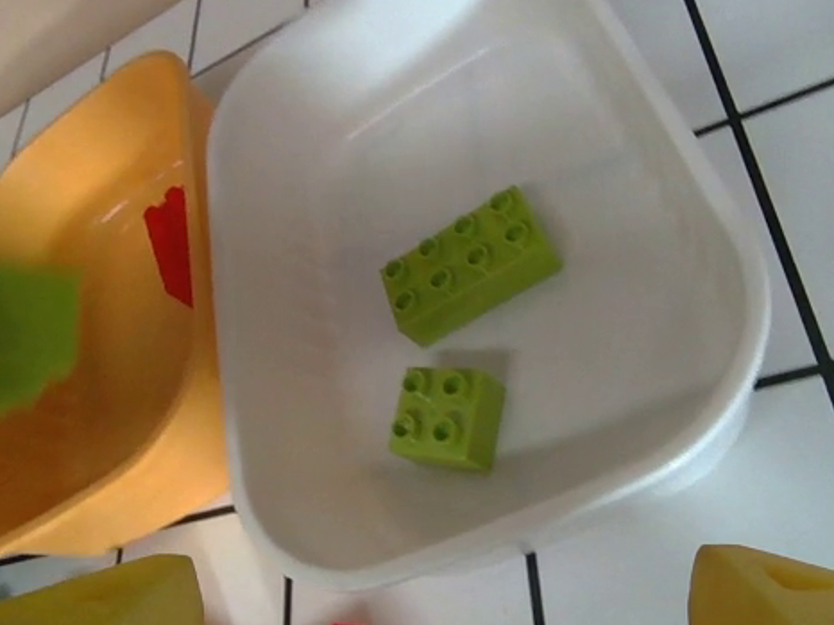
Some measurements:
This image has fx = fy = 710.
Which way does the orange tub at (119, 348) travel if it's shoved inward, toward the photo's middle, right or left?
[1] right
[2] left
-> 1
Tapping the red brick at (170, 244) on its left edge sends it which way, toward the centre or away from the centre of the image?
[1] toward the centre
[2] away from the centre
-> 1
